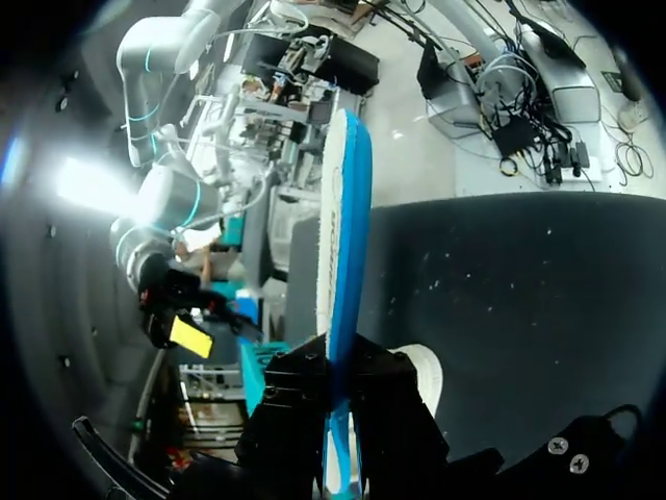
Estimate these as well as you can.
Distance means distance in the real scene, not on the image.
range the spot at (282, 119) to the spot at (476, 145):
1729 millimetres
the spot at (454, 244) camera depth:
230 millimetres
the spot at (334, 351) depth value:
82 millimetres
